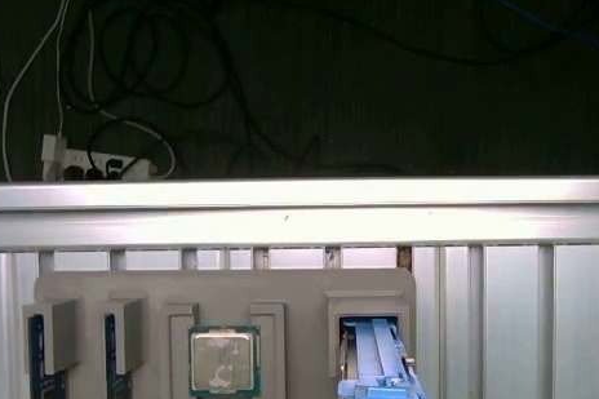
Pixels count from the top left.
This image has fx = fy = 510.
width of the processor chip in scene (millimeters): 36
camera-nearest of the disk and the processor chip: disk
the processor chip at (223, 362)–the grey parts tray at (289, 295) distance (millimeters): 49
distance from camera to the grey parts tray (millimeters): 276
